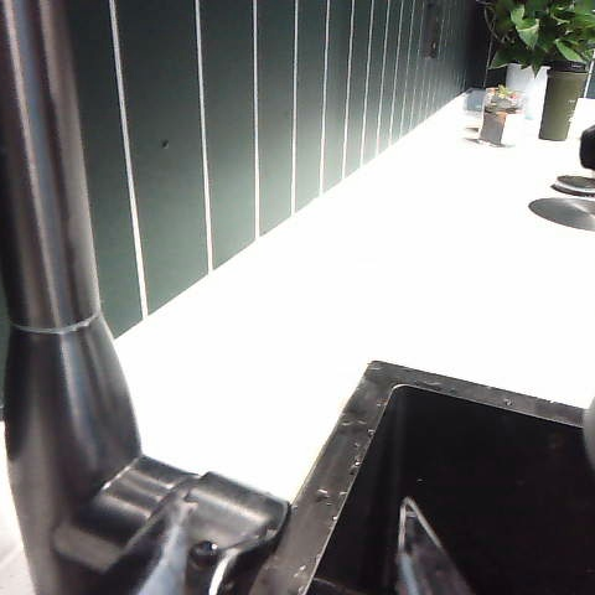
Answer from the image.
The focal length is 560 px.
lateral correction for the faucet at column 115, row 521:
Left
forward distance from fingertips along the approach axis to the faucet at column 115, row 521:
0.05 m
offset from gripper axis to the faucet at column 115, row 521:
0.06 m to the left; 0.07 m down
